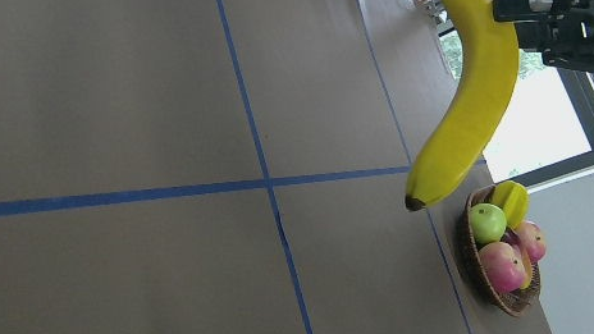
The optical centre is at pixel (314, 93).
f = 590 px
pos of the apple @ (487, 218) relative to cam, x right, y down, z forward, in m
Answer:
(0.304, 0.220, 1.048)
